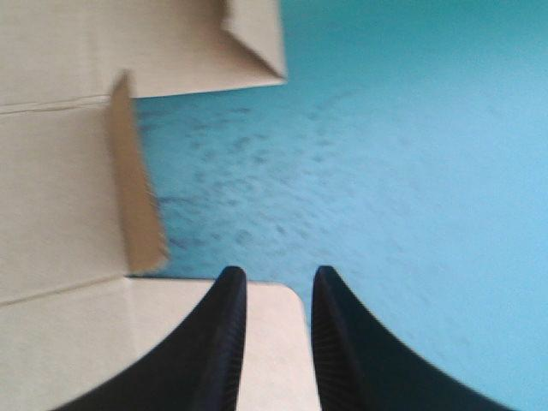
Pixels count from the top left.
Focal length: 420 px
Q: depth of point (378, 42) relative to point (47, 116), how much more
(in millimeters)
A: 64
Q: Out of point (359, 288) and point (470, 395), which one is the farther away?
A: point (359, 288)
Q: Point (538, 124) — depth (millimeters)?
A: 322
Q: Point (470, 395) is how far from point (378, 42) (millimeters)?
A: 257
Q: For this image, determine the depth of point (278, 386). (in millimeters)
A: 259
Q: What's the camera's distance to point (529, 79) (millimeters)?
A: 321
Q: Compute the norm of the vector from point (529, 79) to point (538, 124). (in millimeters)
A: 35
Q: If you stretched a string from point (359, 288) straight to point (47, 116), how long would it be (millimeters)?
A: 208
